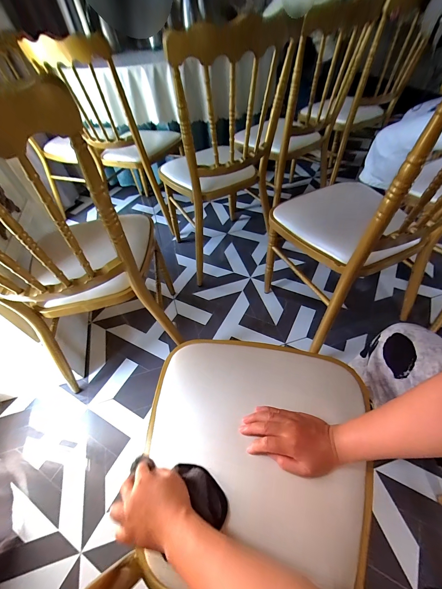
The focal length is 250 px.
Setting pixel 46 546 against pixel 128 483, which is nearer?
pixel 128 483

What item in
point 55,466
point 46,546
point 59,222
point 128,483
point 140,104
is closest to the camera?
point 128,483

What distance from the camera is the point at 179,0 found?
1592 mm

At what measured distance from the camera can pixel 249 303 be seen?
1.177m

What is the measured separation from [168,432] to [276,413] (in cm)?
20.6

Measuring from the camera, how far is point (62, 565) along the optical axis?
684mm

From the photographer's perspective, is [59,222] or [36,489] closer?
[59,222]

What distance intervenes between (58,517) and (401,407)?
980 millimetres

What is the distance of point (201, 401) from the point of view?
0.514m

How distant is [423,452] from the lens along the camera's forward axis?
0.312 meters

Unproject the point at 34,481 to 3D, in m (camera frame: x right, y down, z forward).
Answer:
(-0.601, 0.604, 0.820)

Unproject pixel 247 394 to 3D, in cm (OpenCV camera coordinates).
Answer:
(5.4, 20.7, 52.4)

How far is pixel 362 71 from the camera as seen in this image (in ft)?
3.648

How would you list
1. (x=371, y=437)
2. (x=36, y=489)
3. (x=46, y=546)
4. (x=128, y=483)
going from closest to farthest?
(x=371, y=437)
(x=128, y=483)
(x=46, y=546)
(x=36, y=489)

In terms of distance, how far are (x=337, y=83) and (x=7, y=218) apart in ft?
4.142

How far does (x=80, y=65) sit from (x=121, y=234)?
981mm

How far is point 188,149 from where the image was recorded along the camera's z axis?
842 millimetres

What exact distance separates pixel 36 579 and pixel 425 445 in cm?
99.7

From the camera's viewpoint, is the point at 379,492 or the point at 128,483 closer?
the point at 128,483

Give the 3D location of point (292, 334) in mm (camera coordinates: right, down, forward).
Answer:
(300, 168, 1071)

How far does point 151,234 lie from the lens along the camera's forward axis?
3.175ft

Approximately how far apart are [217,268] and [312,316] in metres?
0.521

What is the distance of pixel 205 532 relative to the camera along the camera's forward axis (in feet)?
0.964
